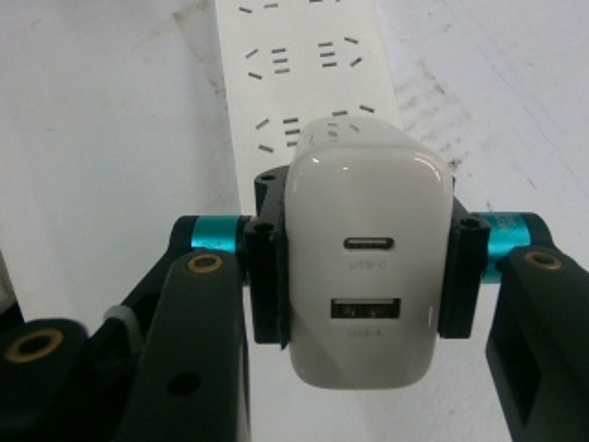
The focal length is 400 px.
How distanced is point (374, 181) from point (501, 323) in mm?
37

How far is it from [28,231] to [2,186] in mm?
32

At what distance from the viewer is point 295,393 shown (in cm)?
19.7

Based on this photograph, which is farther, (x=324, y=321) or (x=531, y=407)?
(x=324, y=321)

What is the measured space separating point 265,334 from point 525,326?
54mm

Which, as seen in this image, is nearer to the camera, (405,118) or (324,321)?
(324,321)

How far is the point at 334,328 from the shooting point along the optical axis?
3.63 inches

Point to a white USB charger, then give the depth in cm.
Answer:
(369, 267), 8.6 cm

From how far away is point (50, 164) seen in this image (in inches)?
9.19

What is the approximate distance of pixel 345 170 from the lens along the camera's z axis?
7.9cm

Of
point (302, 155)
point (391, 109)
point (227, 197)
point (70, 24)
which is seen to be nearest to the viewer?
point (302, 155)

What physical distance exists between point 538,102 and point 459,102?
49mm

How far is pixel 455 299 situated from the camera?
8.9 cm

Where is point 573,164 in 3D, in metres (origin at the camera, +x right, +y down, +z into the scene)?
(0.163, -0.033, 0.223)

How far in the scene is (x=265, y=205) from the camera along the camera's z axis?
9.5cm

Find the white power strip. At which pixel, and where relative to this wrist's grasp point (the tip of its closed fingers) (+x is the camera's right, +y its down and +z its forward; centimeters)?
(297, 63), offset (-1.4, -9.0, 10.0)

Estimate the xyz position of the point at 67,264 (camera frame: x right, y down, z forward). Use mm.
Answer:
(-120, 23, 218)

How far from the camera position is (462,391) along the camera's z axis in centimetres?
19.4

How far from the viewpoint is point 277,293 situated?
88 millimetres

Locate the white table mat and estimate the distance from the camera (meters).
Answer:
[553,118], 0.231 meters
